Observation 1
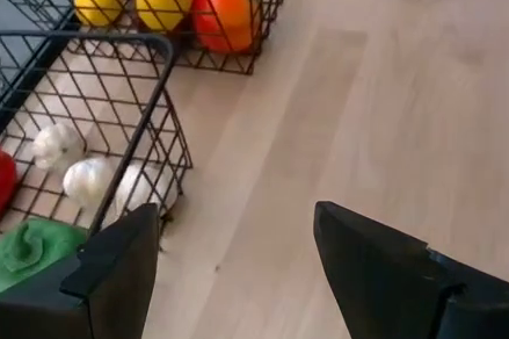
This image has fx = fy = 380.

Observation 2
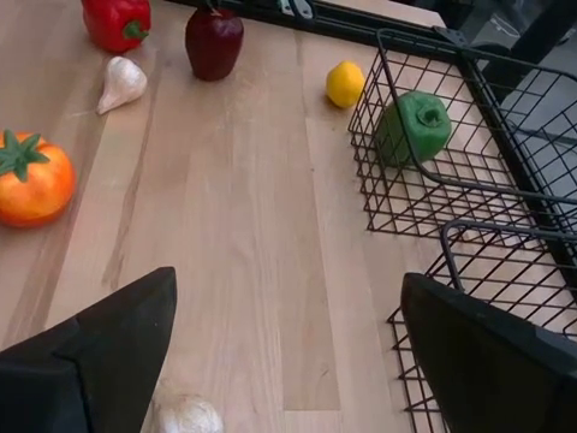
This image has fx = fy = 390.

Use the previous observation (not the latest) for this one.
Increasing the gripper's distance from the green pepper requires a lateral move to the right.
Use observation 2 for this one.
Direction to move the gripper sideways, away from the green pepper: left.
